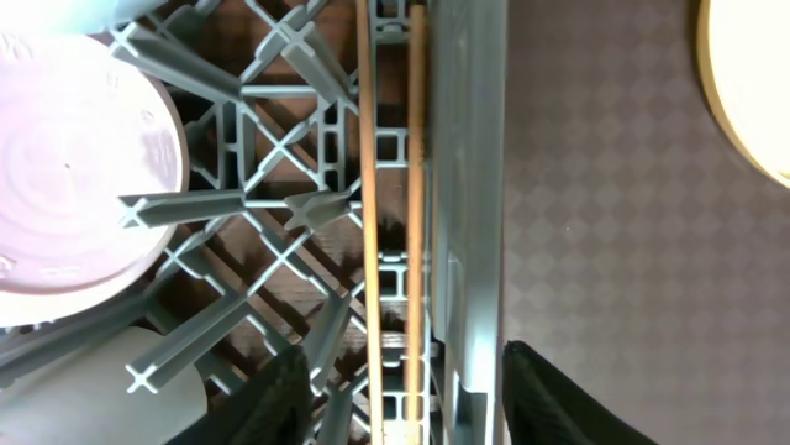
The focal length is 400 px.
### My fingers need to get to the pale pink-white bowl seen at [62, 186]. Left or right, up or down, forward or back, by how much each? Report lengths in cm. A rough figure will do.
10 centimeters left, 3 centimeters up, 4 centimeters forward

